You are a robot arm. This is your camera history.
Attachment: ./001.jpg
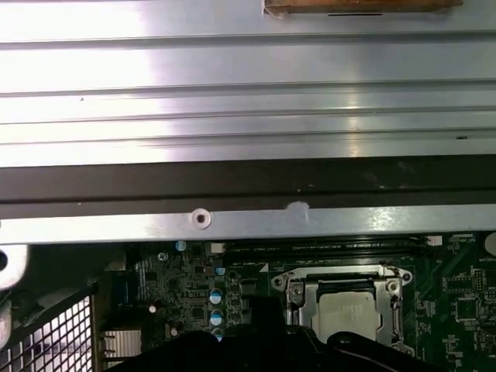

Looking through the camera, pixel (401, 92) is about 25 cm away.
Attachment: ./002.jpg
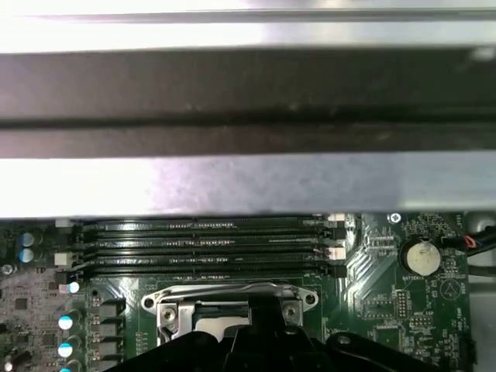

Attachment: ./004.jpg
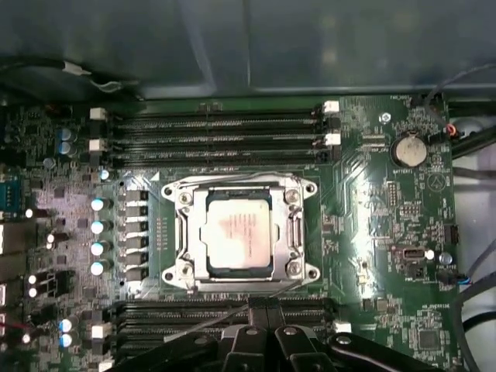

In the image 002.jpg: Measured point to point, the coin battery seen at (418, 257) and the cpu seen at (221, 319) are 12 cm apart.
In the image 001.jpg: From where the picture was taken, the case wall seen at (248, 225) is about 7 cm away.
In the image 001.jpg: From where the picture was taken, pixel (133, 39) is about 24 cm away.
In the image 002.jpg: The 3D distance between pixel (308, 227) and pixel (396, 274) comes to 6 cm.
